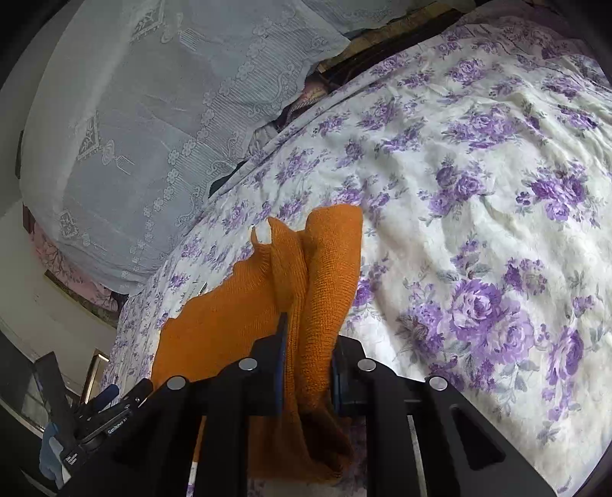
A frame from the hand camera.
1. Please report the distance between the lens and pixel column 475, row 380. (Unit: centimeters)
6.6 centimetres.
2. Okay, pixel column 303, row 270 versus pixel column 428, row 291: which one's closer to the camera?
Pixel column 428, row 291.
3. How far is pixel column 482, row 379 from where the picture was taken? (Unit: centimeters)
6.4 centimetres.
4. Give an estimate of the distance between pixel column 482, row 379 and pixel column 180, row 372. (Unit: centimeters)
25.6 centimetres.
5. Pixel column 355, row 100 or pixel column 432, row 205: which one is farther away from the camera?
Pixel column 355, row 100.
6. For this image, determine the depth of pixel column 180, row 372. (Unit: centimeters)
20.2 centimetres.
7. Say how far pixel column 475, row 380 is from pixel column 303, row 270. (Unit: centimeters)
11.0 centimetres.
